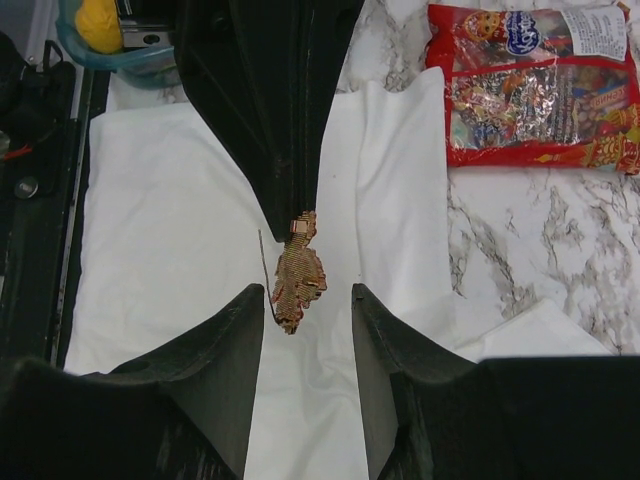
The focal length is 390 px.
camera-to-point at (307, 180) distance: 14.5 cm
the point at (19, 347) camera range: 43.2 cm
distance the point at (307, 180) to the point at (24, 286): 46.6 cm
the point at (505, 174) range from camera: 44.1 cm
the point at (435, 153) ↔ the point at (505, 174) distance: 8.5 cm
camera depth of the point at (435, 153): 43.2 cm
